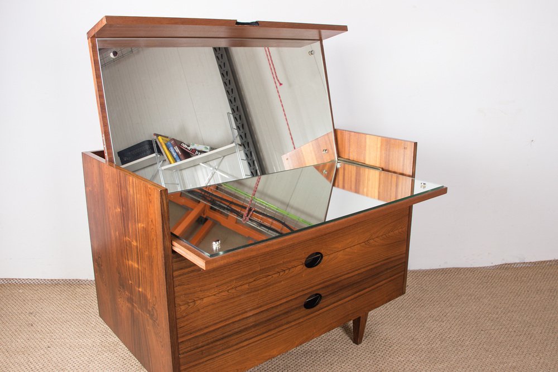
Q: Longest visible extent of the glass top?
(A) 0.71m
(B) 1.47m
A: A
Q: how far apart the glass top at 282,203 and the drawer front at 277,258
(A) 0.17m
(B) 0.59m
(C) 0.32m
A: A
